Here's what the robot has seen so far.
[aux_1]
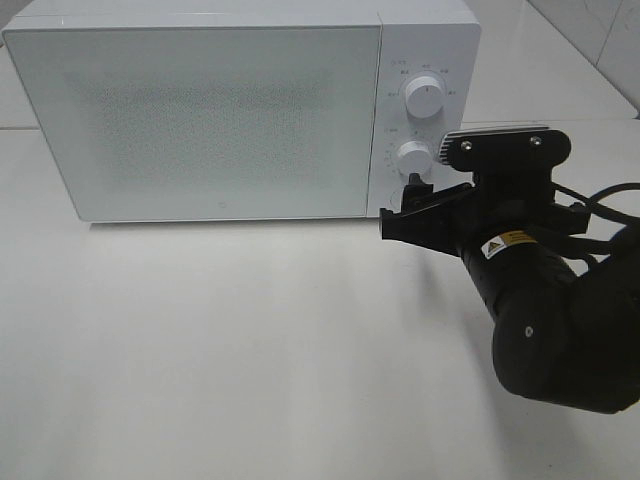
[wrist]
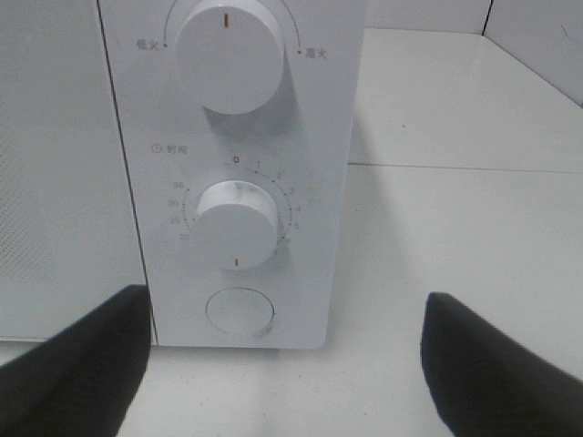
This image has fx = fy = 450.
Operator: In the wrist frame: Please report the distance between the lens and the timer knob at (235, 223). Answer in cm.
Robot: 18.8 cm
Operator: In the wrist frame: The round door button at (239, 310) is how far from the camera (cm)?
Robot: 24.0 cm
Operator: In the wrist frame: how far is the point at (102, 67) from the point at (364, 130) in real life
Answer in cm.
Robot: 41.4 cm
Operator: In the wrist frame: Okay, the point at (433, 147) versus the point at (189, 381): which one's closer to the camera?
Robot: The point at (189, 381)
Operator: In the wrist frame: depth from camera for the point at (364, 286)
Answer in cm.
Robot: 32.7 cm
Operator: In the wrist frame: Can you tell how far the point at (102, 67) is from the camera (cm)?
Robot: 17.0 cm
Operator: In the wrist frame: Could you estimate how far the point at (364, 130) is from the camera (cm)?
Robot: 55.1 cm
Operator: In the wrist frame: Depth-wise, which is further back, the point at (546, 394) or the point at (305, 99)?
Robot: The point at (305, 99)
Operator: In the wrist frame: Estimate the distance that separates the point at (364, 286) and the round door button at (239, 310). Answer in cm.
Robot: 11.8 cm
